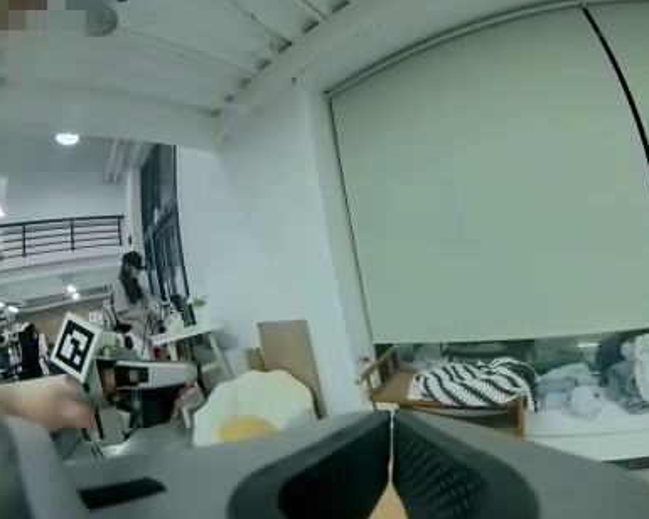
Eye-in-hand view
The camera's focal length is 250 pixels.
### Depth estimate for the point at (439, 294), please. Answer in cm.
135.0 centimetres

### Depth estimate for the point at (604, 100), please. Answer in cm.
68.2 centimetres

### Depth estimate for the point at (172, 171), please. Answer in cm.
443.6 centimetres

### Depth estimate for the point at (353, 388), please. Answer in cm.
156.5 centimetres

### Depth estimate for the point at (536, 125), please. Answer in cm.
93.9 centimetres

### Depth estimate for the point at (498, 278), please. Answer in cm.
111.8 centimetres

